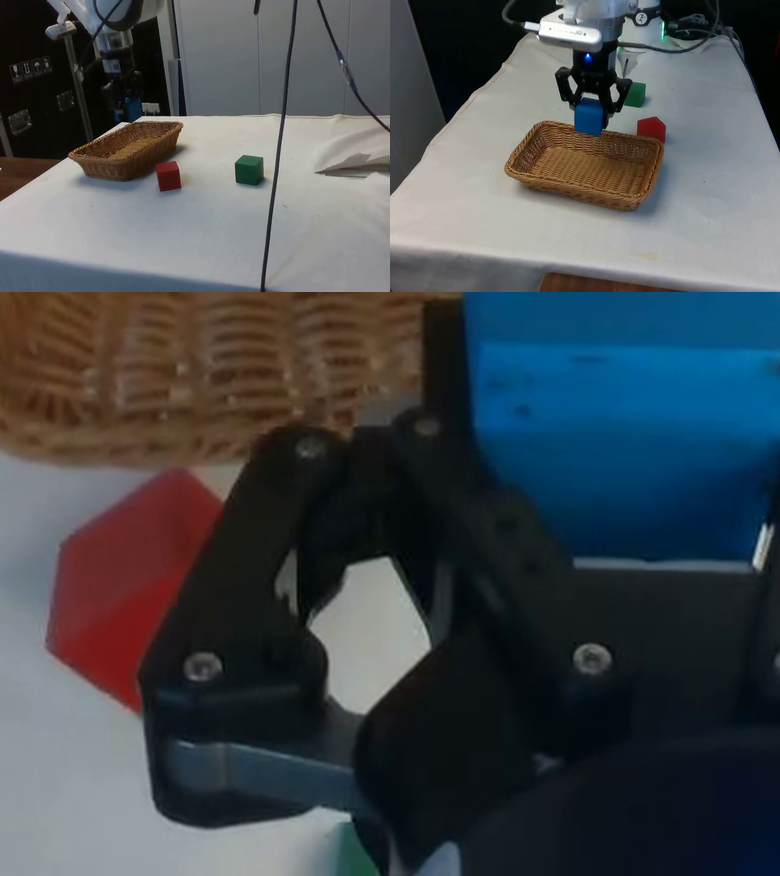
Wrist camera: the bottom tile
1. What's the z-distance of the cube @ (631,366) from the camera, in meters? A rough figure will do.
0.17 meters.
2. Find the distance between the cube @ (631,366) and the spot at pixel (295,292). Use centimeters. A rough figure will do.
20 centimeters.
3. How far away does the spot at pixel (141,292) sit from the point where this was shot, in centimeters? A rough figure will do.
36 centimeters.
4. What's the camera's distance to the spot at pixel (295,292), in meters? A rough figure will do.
0.36 meters.
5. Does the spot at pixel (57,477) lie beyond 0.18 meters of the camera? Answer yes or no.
Yes.
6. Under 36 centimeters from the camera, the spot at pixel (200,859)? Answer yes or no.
No.
